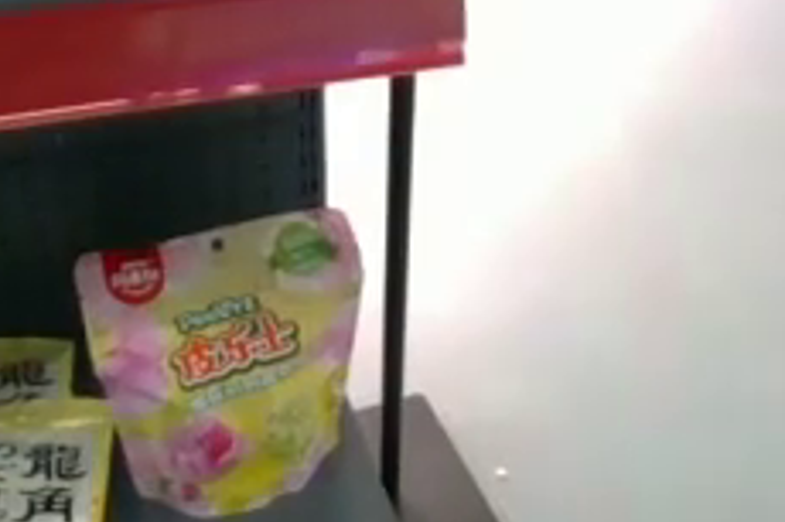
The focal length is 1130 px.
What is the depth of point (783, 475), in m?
1.400
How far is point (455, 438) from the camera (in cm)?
143.2
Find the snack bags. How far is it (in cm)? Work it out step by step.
Position in the image: (220, 359)
Endpoints: (108, 395), (352, 344)
Span in pixels = sqrt((352 - 108)^2 + (395 - 344)^2) = 249 px
Physical span: about 15.6 cm
Depth = focal length * physical span / span in pixels = 1130 * 15.6 / 249 = 70.8 cm
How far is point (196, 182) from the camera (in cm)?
82.9
